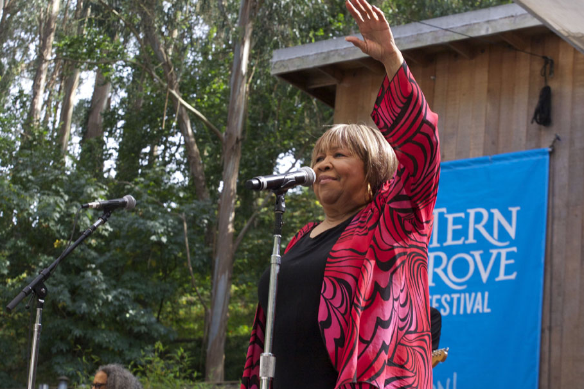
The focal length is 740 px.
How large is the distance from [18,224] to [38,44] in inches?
369

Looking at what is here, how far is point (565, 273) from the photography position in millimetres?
4810

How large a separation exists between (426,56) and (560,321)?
92.9 inches

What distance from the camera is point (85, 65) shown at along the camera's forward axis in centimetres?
1728

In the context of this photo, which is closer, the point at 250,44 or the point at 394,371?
the point at 394,371

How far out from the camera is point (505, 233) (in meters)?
5.04

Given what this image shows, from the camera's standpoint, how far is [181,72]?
16.4 meters

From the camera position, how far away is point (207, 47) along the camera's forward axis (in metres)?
19.2

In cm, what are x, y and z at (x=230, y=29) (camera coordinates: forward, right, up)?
(1561, -130, 346)

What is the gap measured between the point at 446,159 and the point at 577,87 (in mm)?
1048

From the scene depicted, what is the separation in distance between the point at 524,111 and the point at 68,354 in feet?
39.8

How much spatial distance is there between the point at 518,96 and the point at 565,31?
7.06 feet

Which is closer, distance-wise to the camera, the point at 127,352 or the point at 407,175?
the point at 407,175

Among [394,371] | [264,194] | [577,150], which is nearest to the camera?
[394,371]

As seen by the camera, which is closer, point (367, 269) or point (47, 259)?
point (367, 269)

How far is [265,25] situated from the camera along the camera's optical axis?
15.7 meters

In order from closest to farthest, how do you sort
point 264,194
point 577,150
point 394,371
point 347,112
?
point 394,371 < point 577,150 < point 347,112 < point 264,194

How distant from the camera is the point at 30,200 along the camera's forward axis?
14403mm

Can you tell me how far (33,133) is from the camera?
717 inches

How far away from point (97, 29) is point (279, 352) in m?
16.2

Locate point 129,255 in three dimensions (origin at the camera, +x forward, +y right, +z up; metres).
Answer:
(15.99, -3.51, -1.33)

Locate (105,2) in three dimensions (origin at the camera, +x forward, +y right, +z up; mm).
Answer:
(16054, -4053, 4171)

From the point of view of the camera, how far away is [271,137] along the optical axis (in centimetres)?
1725
